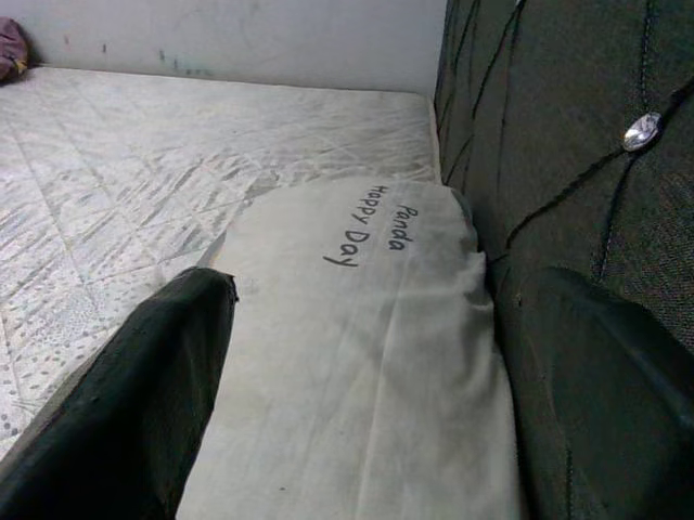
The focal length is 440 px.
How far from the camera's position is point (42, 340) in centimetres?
53.0

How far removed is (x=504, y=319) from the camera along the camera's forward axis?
363 mm

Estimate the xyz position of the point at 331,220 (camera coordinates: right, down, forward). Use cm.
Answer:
(-1.5, -3.7, 44.2)

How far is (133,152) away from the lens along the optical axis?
0.932 meters

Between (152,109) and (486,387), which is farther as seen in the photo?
(152,109)

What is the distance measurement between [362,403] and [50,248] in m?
0.614

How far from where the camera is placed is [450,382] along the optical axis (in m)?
0.304

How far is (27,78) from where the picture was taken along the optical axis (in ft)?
4.215

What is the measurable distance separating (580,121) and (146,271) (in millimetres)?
573

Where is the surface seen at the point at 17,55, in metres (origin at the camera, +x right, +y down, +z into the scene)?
(-0.956, -0.589, 1.296)

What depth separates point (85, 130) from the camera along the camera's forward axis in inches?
39.83

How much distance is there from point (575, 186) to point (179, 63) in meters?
1.356

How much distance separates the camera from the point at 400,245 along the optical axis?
40.6 centimetres

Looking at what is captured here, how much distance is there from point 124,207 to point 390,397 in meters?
0.661

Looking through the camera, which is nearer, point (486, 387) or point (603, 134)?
point (603, 134)

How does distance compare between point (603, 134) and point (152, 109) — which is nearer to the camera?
point (603, 134)

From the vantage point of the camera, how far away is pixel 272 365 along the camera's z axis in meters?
0.303

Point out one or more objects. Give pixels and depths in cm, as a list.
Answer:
- white pillow (358, 358): 30.1 cm
